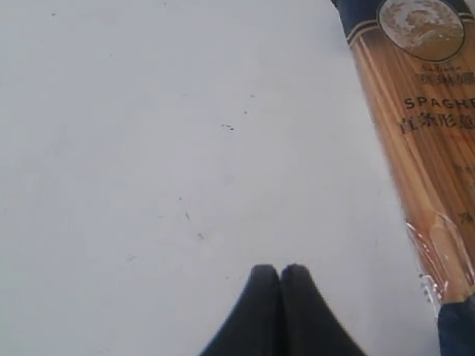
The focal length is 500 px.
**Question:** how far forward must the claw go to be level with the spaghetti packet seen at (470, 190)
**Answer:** 3.3 in.

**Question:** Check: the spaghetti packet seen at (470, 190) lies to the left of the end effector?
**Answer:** No.

